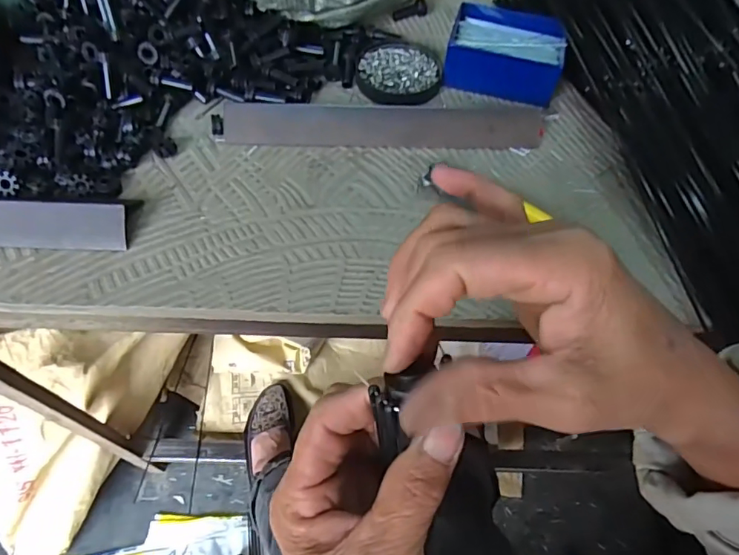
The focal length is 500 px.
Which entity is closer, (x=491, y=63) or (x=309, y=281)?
(x=309, y=281)

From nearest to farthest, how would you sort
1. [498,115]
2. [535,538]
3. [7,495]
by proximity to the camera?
[498,115] → [7,495] → [535,538]

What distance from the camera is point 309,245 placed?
394mm

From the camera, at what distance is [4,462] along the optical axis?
0.792 metres

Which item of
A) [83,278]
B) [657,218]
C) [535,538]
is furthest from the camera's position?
[535,538]

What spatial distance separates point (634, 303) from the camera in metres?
0.154

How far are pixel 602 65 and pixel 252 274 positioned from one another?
36.9cm

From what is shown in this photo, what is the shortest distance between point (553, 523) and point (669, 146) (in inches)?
33.71

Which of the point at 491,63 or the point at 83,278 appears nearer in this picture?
the point at 83,278

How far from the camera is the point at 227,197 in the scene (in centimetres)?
41.9

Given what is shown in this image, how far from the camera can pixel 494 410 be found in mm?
150

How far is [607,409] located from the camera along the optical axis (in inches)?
6.03

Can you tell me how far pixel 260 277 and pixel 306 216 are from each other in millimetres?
68

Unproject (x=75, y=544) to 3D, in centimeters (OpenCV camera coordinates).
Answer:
(-57.5, 52.2, 97.6)

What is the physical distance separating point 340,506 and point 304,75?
1.337 feet

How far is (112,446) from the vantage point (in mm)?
892

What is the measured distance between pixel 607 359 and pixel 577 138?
1.258ft

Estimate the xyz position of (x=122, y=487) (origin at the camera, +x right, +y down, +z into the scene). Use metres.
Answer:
(-0.512, 0.435, 1.035)

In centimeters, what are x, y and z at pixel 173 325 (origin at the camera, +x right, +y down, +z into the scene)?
(-15.8, 3.8, 40.5)

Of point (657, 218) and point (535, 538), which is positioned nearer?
point (657, 218)

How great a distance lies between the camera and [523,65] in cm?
48.7

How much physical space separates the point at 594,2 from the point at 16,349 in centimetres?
79.6

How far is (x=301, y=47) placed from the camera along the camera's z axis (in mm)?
508
